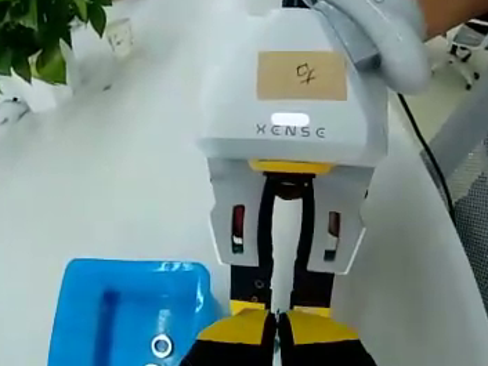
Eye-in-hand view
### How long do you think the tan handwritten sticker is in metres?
0.025

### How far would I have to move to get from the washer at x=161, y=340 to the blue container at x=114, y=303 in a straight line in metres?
0.058

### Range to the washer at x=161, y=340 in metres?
0.193

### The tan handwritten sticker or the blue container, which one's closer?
tan handwritten sticker

